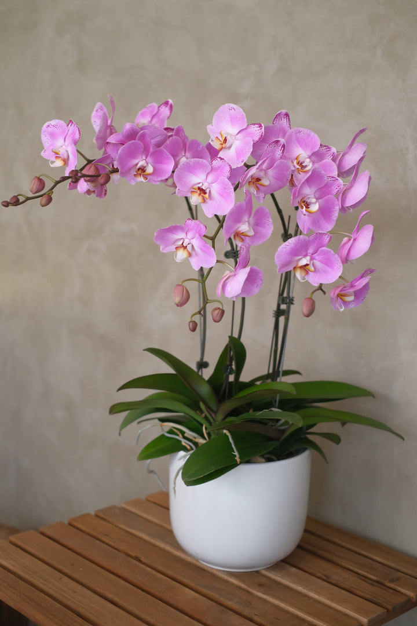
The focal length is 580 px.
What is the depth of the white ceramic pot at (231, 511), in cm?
102.3
